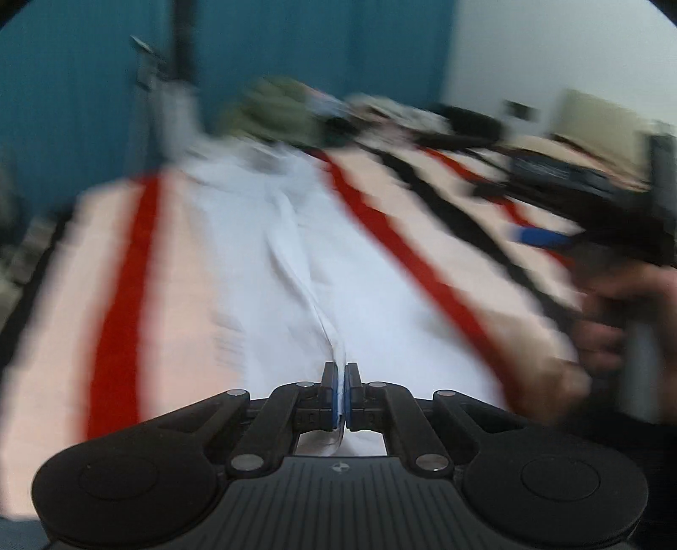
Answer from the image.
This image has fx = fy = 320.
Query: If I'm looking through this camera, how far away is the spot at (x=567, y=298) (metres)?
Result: 0.462 meters
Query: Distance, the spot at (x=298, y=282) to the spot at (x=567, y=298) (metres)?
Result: 0.462 meters
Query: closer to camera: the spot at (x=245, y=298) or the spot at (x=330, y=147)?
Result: The spot at (x=245, y=298)
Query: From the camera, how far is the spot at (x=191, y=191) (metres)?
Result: 0.581 meters
